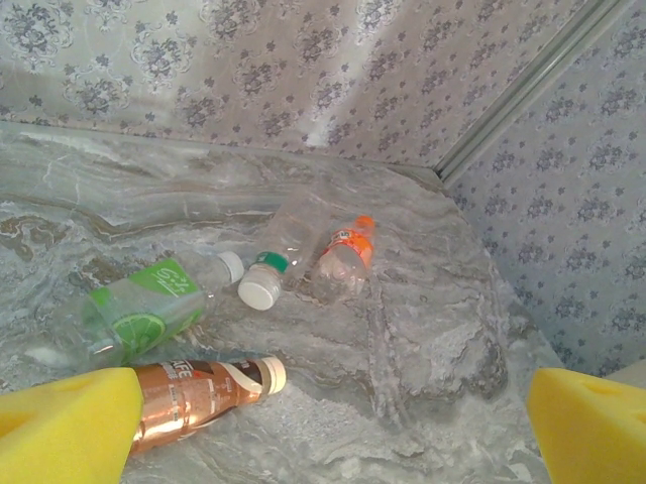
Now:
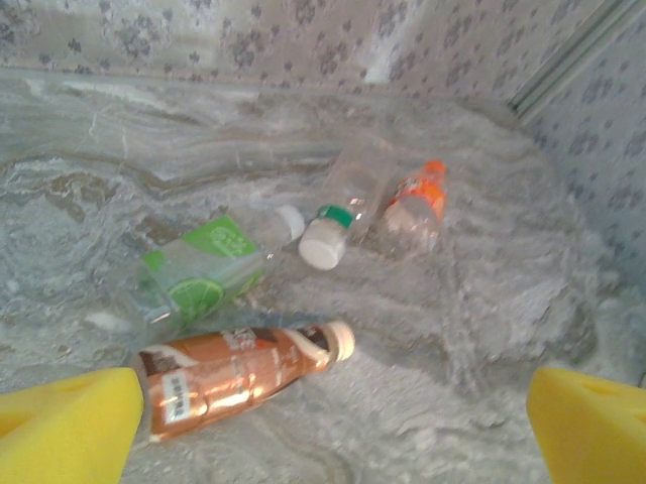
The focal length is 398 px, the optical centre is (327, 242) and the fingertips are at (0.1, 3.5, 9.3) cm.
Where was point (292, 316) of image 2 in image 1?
[229, 352]
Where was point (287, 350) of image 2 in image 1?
[222, 380]
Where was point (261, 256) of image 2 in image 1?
[203, 295]
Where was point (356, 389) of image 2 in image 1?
[287, 421]
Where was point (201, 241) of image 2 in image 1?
[146, 280]
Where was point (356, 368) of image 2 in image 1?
[288, 401]
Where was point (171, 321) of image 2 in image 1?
[113, 353]
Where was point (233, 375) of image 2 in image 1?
[170, 402]
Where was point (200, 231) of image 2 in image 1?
[146, 272]
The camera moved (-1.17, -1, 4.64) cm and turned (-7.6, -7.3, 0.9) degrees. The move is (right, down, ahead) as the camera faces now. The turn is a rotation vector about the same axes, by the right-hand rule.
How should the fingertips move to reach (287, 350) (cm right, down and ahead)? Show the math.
Match in image 1: (222, 380)
Lens distortion: small
Corrected for the turn = (222, 380) rotated by (7.6, 7.3, -0.9) degrees = (279, 322)
Parallax in y = 322 - 350 = -28 px
Pixels from centre = 322 - 242 = 80 px
Depth = (focal length · move down - pixels from centre · move ahead) / parallax = (398 · (-1) - 80 · 4.64) / (-28) = (-398 - 371.2) / (-28) = -769.2 / (-28) = 27.5 cm
Right of the camera = (x - centre x) · depth / focal length = (287 - 327) · 27.5 / 398 = -2.8 cm
Down from the camera = (y - centre y) · depth / focal length = (350 - 242) · 27.5 / 398 = 7.5 cm
Offset = (right, down, depth) - fingertips = (-2.8, 7.5, 27.5) - (0.1, 3.5, 9.3) = (-2.9, 4.0, 18.2) cm
Would the fingertips close on that exact spot? no
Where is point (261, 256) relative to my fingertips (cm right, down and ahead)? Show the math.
Match in image 1: (203, 295)
Lens distortion: small
Corrected for the turn = (203, 295) rotated by (7.6, 7.3, -0.9) degrees = (258, 243)
Parallax in y = 243 - 256 = -13 px
Pixels from centre = 243 - 242 = 1 px
Depth = (focal length · move down - pixels from centre · move ahead) / parallax = (398 · (-1) - 1 · 4.64) / (-13) = (-398 - 4.64) / (-13) = -402.64 / (-13) = 31.0 cm
Right of the camera = (x - centre x) · depth / focal length = (261 - 327) · 31.0 / 398 = -5.1 cm
Down from the camera = (y - centre y) · depth / focal length = (256 - 242) · 31.0 / 398 = 1.1 cm
Offset = (right, down, depth) - fingertips = (-5.1, 1.1, 31.0) - (0.1, 3.5, 9.3) = (-5.2, -2.4, 21.7) cm
Would the fingertips close on that exact spot? no
